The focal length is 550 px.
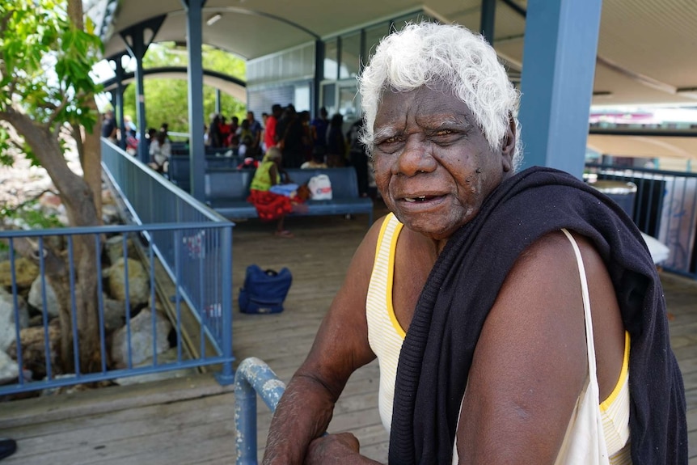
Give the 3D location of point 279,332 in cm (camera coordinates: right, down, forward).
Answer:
(-55, 79, 438)

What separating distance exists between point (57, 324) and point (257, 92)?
1354 centimetres

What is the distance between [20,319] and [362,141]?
17.9 ft

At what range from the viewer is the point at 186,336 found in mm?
4414

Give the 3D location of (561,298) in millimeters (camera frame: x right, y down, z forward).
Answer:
(309, 95, 802)

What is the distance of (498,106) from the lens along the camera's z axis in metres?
0.98

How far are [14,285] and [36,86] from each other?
149 centimetres

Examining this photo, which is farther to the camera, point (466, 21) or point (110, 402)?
point (466, 21)

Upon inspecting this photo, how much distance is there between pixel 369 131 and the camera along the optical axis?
1.14 metres

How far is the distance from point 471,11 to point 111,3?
242 inches

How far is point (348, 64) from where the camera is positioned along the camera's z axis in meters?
12.2

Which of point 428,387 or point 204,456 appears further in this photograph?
point 204,456

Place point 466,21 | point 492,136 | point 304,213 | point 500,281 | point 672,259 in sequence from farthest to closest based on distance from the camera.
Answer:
point 466,21, point 304,213, point 672,259, point 492,136, point 500,281

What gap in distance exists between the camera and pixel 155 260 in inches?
267

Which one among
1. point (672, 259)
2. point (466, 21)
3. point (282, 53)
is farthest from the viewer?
point (282, 53)

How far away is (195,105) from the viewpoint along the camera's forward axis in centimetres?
726

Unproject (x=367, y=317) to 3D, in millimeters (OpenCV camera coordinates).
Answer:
(42, 188, 1229)

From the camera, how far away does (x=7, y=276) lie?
258 inches

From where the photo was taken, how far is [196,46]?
7.15 metres

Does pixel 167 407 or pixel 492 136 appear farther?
pixel 167 407

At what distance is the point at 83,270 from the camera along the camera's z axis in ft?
14.9

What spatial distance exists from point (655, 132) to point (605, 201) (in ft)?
53.9

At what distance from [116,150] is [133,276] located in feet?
15.4
